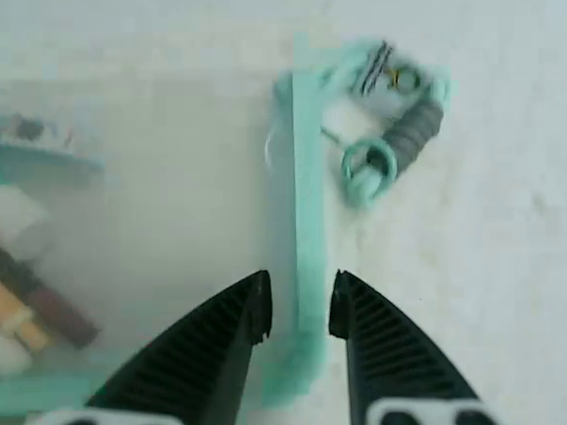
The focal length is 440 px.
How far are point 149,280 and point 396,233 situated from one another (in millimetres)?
96

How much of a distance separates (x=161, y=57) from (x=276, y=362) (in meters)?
0.152

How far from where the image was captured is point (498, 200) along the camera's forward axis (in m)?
0.176

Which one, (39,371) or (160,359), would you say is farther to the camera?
(39,371)

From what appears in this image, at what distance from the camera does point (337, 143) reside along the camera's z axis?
0.191 m

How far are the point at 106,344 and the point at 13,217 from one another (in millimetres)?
68

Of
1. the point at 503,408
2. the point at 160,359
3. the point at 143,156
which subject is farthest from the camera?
the point at 143,156

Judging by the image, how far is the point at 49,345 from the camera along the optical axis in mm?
162

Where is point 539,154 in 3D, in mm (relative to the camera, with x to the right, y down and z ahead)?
(108, -24, 183)

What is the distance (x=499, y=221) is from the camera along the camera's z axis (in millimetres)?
171

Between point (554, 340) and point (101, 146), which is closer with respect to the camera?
point (554, 340)

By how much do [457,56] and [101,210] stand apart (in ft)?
0.570

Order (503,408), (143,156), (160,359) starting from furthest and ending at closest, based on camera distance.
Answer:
(143,156) → (503,408) → (160,359)

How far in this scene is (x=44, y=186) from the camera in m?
0.190

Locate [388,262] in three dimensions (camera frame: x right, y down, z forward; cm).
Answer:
(4.0, 1.9, 16.7)

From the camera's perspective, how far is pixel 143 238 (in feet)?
0.581

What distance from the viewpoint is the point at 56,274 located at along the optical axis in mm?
173

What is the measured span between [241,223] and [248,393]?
0.063 m

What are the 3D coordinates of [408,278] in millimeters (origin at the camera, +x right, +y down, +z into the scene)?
(47, 25, 164)

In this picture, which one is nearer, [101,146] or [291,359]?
[291,359]

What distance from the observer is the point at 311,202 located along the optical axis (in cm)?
18.0

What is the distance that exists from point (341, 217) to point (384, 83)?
0.068m

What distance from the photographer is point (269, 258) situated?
0.560 ft
